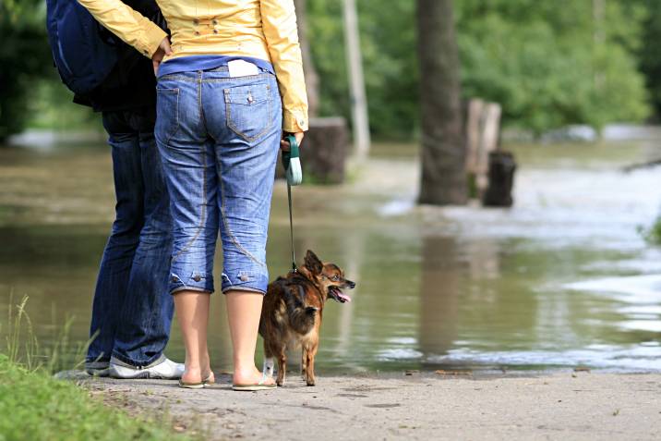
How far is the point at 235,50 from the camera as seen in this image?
11.0 metres

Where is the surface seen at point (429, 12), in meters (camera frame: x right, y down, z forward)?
(1.23, -2.57, 33.25)

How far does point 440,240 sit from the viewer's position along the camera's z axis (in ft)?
87.5

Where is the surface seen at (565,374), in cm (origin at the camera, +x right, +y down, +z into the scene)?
(117, 77, 1337)

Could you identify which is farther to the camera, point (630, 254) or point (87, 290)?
point (630, 254)

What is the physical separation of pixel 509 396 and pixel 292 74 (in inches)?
67.4

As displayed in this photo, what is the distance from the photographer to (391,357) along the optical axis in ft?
49.1

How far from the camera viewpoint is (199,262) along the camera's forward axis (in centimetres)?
1120

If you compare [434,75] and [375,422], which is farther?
[434,75]

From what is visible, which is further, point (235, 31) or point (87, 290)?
point (87, 290)

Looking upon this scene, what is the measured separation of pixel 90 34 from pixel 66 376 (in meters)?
1.53

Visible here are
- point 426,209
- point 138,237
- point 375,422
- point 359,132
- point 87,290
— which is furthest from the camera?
point 359,132

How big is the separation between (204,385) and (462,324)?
5.87 metres

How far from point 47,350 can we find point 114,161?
2030 mm

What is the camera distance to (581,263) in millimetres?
23297

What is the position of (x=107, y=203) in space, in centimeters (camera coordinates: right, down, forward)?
(-277, -21, 3334)

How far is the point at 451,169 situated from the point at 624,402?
73.4 ft

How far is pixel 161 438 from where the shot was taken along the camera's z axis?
28.1 ft

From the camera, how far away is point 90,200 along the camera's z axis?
34.4m

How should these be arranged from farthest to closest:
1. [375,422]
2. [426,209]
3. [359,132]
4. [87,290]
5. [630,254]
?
[359,132] > [426,209] > [630,254] > [87,290] > [375,422]

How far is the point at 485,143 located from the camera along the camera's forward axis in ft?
119

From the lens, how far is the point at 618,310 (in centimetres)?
1842

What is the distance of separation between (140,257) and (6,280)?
7837 millimetres
